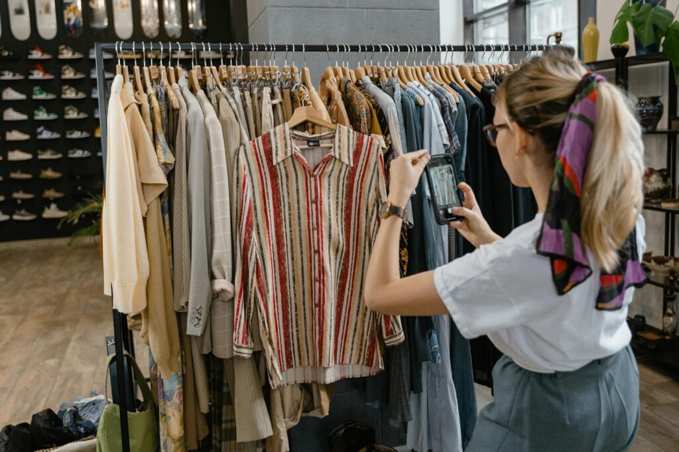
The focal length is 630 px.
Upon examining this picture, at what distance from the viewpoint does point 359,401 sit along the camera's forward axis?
272 cm

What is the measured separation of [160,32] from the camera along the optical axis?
325 inches

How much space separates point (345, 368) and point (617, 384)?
3.65 feet

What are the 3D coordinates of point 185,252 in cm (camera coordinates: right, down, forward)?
(-49, 9, 202)

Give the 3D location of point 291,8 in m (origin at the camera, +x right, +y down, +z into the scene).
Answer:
(-0.24, -1.10, 3.17)

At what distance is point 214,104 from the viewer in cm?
209

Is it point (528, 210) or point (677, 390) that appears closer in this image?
point (528, 210)

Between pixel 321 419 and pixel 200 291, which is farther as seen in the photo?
pixel 321 419

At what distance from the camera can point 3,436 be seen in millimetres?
2725

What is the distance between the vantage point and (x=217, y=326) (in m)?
2.01

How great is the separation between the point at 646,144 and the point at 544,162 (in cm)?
330

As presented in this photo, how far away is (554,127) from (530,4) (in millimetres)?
5274

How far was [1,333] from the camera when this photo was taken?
4.66 m

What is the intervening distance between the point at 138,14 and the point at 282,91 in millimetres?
6875

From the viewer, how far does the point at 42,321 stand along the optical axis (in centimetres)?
493

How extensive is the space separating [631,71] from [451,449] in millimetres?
2974

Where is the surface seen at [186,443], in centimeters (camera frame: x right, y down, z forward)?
(-52, 74, 214)

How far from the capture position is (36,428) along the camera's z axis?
108 inches

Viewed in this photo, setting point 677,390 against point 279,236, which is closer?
point 279,236

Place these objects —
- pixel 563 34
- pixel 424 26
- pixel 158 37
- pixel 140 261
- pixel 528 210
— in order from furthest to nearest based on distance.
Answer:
pixel 158 37 > pixel 563 34 > pixel 424 26 > pixel 528 210 > pixel 140 261

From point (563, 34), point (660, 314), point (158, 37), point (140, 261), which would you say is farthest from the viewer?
point (158, 37)

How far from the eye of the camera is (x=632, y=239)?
1200 mm

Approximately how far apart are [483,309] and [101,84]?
149cm
